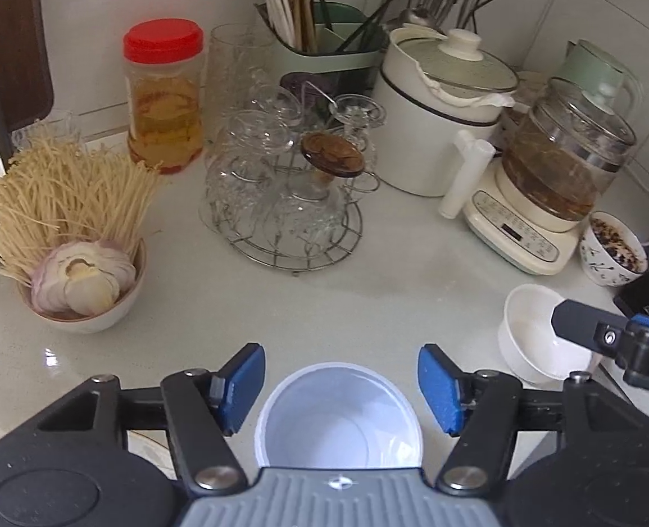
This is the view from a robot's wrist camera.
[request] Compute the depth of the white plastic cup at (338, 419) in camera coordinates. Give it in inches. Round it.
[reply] 13 in
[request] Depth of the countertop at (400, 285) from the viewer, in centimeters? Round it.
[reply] 45 cm
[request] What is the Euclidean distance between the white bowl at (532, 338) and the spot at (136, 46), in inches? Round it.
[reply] 21 in
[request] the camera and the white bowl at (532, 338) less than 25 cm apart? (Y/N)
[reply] N
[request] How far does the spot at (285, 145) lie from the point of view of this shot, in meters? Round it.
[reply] 0.34 m
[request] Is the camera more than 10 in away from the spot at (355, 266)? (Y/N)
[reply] Y
